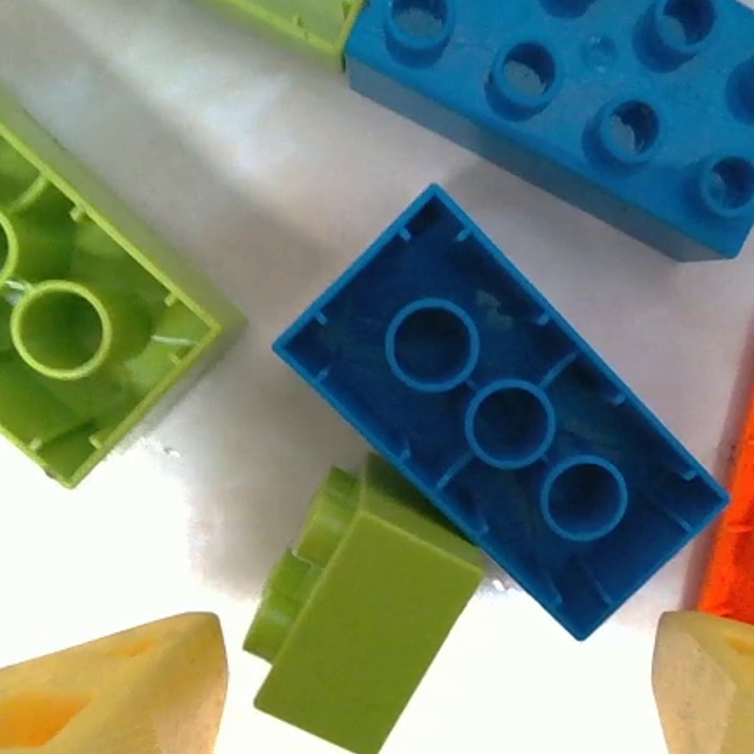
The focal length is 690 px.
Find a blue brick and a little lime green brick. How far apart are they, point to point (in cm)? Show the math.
Blue brick: pixel (433, 346), depth ≈ 10.0 cm
Little lime green brick: pixel (363, 601), depth ≈ 9.0 cm
Difference across the image ≈ 3.6 cm
Depth difference = 10.0 - 9.0 = 1.0 cm
Straight-line distance = √(difference across the image² + depth difference²) = √(3.6² + 1.0²) = 3.7 cm
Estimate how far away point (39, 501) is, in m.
0.115
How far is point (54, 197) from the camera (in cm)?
9.6
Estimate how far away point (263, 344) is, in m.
0.114
